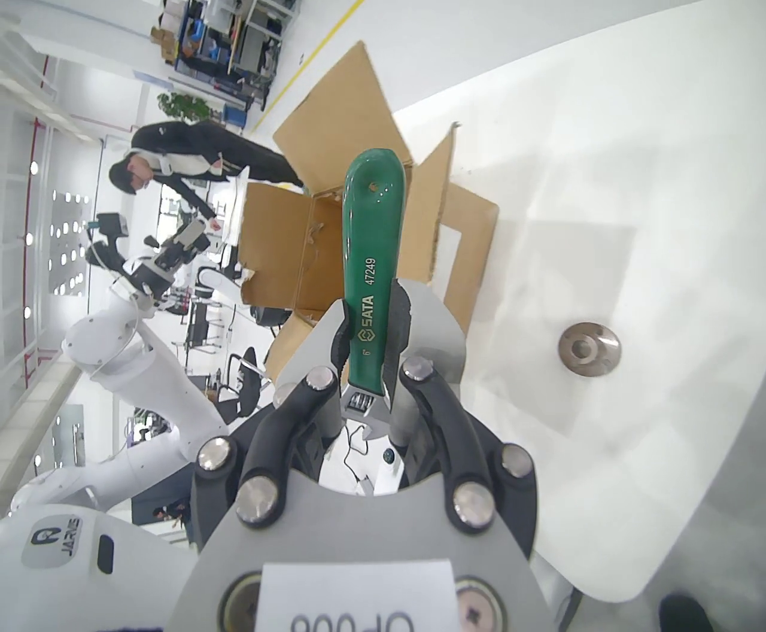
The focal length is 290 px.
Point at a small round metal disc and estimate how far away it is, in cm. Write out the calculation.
Position in the image: (590, 348)
Edges: (583, 376), (596, 323)
Size in pixels = √((596 - 583)² + (376 - 323)²) = 55 px
True size ≈ 5.5 cm
Depth = focal length × true size / size in pixels = 290 × 5.5 / 55 = 29.0 cm
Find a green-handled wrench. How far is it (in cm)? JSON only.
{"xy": [374, 263], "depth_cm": 10.8}
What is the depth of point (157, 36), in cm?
422.0
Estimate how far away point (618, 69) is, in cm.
27.0
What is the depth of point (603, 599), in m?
0.242
